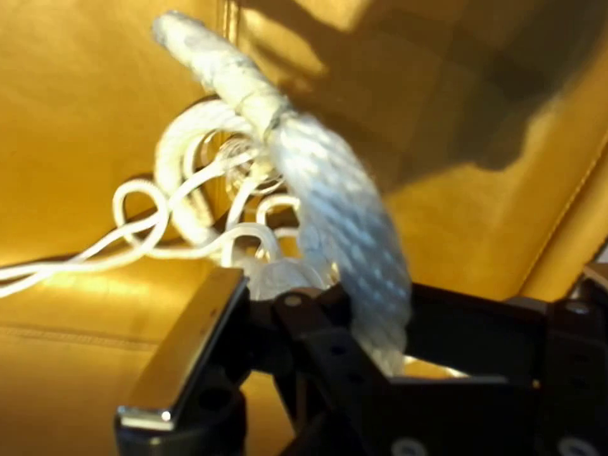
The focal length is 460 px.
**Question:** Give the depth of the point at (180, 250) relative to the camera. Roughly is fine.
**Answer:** 32 cm from the camera.

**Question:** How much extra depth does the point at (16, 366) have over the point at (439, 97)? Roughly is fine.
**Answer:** Approximately 9 cm.

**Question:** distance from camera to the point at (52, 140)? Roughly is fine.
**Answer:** Roughly 29 cm.

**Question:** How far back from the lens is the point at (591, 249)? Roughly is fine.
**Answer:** The camera is 28 cm from the point at (591, 249).

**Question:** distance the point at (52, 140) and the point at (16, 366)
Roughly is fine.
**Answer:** Approximately 18 cm.

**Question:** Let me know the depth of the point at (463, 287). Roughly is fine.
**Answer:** 31 cm or so.

